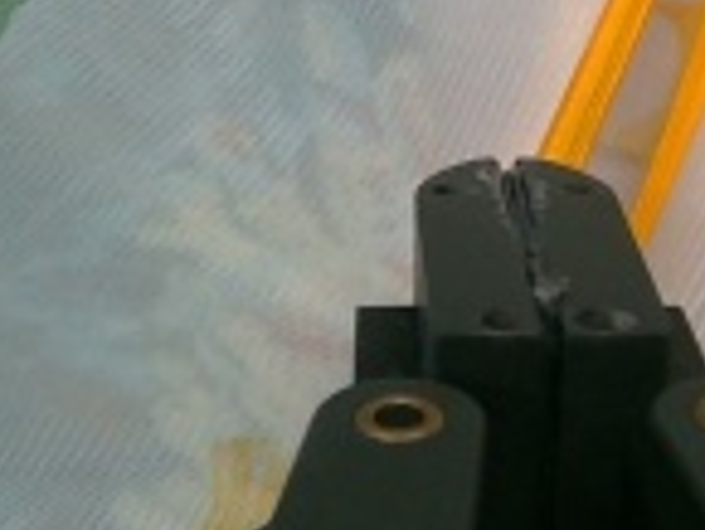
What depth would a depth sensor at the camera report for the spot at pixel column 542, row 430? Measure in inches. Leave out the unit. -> 3.1
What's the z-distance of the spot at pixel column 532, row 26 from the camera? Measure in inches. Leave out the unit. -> 5.9
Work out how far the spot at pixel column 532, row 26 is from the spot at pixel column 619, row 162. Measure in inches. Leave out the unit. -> 1.0
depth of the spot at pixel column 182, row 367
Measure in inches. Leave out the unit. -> 5.6
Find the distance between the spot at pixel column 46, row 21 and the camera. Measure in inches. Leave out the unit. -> 6.4
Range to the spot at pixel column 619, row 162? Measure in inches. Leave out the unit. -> 5.4
